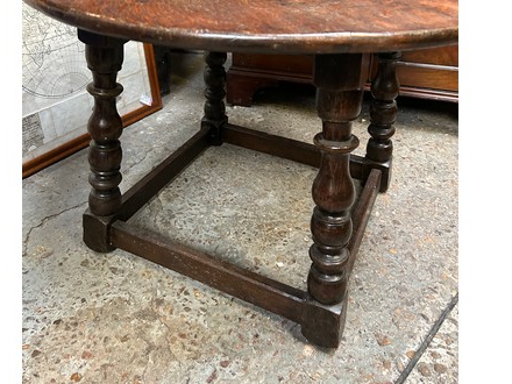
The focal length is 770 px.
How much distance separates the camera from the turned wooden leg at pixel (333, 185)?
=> 1.18 m
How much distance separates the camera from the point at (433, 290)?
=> 1.37 m
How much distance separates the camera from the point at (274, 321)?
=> 1.30 m
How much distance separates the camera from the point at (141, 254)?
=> 1.40 m
